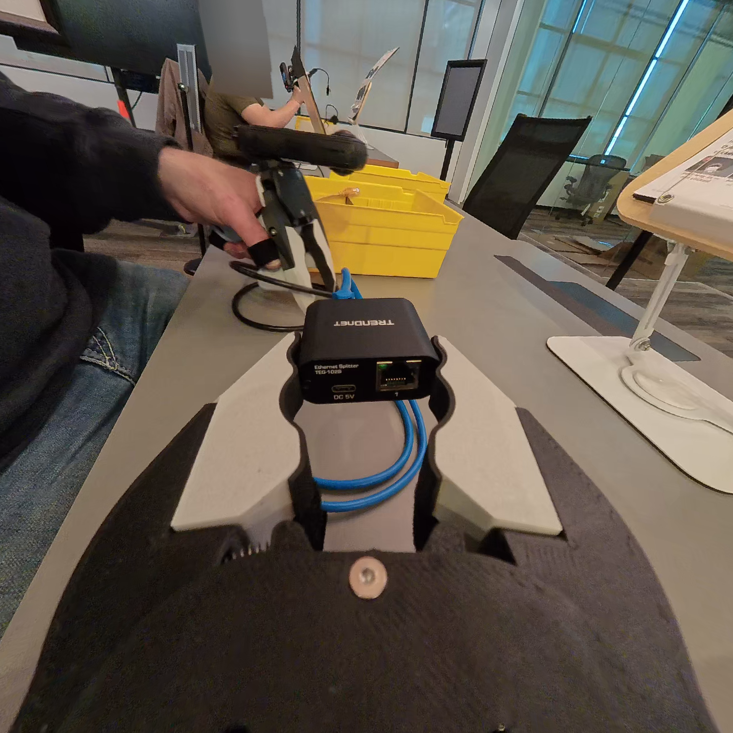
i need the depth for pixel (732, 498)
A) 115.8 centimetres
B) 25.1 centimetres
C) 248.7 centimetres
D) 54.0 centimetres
B) 25.1 centimetres
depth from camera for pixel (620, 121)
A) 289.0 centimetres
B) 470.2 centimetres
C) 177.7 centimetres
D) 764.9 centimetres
B) 470.2 centimetres
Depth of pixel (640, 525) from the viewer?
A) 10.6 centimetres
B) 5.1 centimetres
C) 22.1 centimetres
C) 22.1 centimetres
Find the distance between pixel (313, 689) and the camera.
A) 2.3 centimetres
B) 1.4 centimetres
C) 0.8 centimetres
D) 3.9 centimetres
D) 3.9 centimetres
